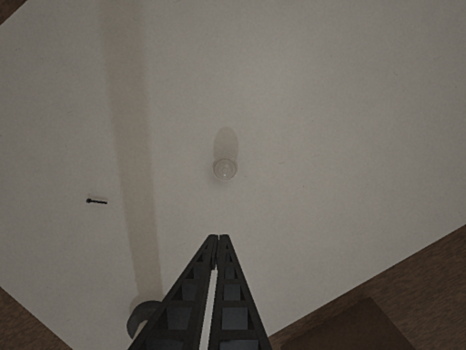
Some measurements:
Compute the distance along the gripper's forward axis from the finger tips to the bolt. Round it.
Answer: 20 centimetres
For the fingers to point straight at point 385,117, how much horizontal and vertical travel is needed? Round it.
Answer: Right 25 centimetres and up 8 centimetres
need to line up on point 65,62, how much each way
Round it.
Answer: Left 24 centimetres and up 16 centimetres
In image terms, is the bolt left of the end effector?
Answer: Yes
